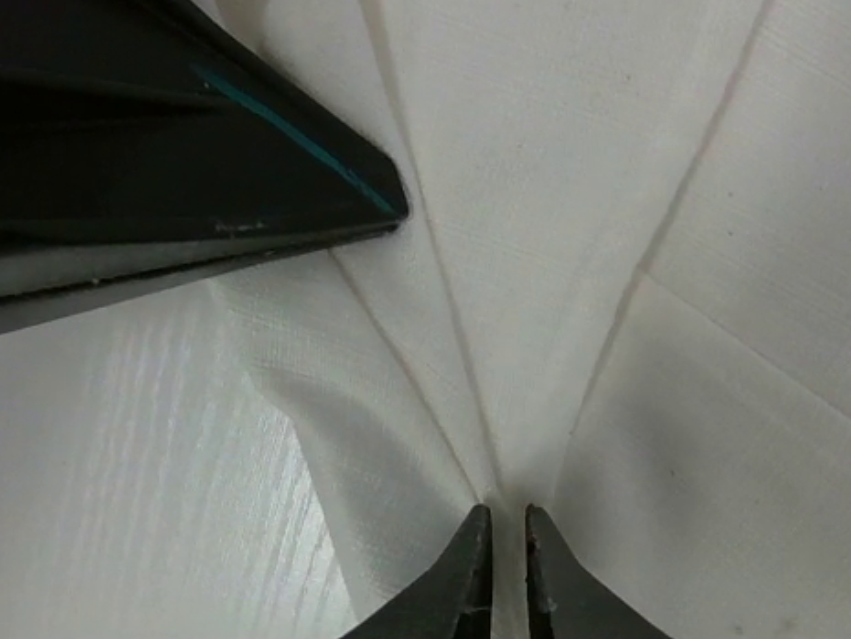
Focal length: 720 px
Input: gripper has to go right for the dark wedge near (x=154, y=151)?
1: Yes
2: No
Output: 2
Input: How much distance separates the camera from the napkin near (x=813, y=260)?
1: 7 centimetres
2: 29 centimetres
3: 59 centimetres
4: 14 centimetres
Output: 4
Input: left/right distance from the fingertips to the napkin near (x=813, y=260)
1: right: 6 centimetres
2: left: 6 centimetres
Output: 1
Input: How far should the end effector advance along its axis to be level with the dark wedge near (x=154, y=151)?
1: 5 centimetres
2: 2 centimetres
Output: 2
